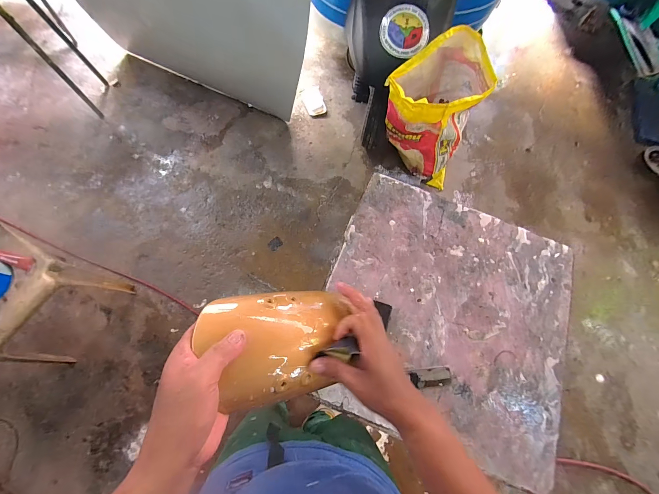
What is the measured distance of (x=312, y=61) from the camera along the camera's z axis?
1.822 m

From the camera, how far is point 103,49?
1.774 metres

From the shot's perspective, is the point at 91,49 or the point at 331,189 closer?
the point at 331,189

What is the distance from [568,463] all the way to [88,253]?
93.12 inches

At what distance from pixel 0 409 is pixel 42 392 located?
0.534ft

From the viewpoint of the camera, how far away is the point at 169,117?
63.81 inches

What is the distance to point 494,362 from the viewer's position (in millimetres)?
660

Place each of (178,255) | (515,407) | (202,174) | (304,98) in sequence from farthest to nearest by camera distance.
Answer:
(304,98) > (202,174) > (178,255) > (515,407)

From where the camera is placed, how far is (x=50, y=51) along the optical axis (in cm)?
175.5

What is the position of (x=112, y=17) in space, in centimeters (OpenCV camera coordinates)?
(-120.8, -128.6, 158.3)

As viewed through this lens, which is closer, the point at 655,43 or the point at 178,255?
the point at 178,255

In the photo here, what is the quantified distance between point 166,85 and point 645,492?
3161 millimetres

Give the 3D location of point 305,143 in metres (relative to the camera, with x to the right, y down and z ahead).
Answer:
(-0.136, -0.606, 1.647)

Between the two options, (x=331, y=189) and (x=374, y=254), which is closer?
(x=374, y=254)

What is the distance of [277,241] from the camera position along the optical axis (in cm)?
144.9

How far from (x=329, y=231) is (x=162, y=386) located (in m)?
1.249

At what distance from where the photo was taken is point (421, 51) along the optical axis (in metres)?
1.073

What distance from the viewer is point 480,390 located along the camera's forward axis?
64.0cm

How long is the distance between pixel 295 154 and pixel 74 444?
64.09 inches

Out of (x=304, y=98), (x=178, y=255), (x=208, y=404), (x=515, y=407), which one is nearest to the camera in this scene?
(x=208, y=404)

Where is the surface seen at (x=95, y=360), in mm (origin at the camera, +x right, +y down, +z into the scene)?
(-993, 481, 1209)

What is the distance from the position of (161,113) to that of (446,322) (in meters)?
1.828

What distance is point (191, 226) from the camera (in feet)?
4.716
